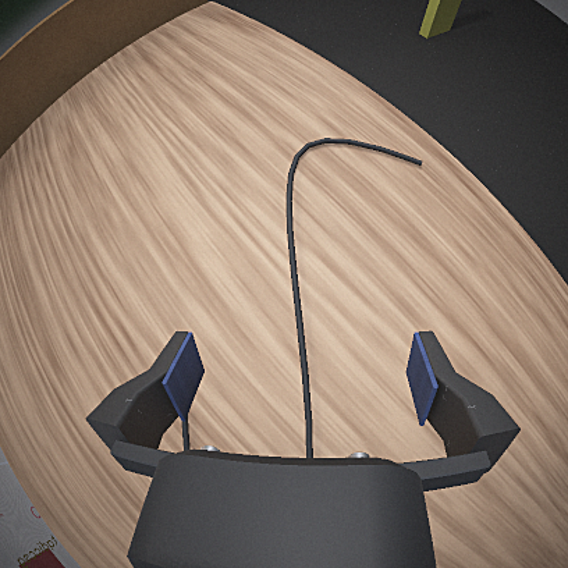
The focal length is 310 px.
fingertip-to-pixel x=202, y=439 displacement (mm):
left by 79, then down by 116, then forward by 25
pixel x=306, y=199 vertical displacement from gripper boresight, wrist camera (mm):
up by 22
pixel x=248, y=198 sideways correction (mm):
left by 53
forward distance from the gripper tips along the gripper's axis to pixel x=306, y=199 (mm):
154
